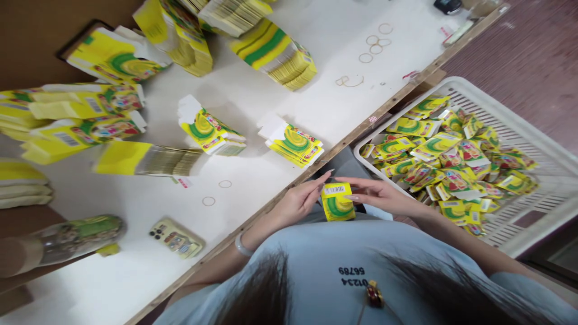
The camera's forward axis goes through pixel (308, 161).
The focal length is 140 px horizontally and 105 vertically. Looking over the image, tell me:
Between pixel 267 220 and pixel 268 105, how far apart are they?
13.91 inches

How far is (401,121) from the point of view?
441 millimetres

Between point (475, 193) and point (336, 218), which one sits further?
point (475, 193)

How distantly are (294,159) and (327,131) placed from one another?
5.20 inches

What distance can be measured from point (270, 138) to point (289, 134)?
0.155 feet

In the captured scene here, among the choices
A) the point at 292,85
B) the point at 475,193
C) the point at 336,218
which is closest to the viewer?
the point at 336,218

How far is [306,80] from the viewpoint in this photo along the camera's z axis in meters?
0.356

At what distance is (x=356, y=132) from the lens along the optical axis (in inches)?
13.53

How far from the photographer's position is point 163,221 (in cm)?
40.0

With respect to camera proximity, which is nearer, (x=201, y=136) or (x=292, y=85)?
(x=201, y=136)

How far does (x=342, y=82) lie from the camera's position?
1.208 feet

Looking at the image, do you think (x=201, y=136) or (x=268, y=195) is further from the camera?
(x=268, y=195)

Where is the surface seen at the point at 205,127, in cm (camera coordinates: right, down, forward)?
(-22.6, -9.8, 31.5)

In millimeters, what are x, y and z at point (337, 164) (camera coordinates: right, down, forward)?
(81, 12, 398)

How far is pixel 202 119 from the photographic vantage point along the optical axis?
0.317 m

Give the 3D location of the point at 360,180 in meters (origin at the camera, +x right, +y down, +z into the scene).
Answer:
(0.090, 0.045, 0.251)

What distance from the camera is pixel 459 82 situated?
15.37 inches

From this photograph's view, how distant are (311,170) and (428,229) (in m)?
0.256

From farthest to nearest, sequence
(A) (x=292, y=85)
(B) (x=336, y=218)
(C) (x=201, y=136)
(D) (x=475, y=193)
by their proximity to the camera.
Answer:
(D) (x=475, y=193) → (A) (x=292, y=85) → (C) (x=201, y=136) → (B) (x=336, y=218)

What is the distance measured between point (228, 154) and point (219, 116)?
149 mm

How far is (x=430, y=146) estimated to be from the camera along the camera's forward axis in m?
0.406

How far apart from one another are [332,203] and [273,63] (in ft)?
1.328

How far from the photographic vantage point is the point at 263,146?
1.268 ft
